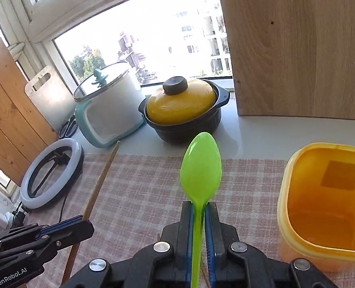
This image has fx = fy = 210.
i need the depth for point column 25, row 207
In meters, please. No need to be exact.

I'd say 0.44 m.

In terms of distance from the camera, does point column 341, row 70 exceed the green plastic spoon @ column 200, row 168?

Yes.

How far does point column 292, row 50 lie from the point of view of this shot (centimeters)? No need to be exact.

31 cm.

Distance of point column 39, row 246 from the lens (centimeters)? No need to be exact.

Around 12 cm.

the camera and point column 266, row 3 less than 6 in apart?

No.

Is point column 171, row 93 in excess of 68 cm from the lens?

No.

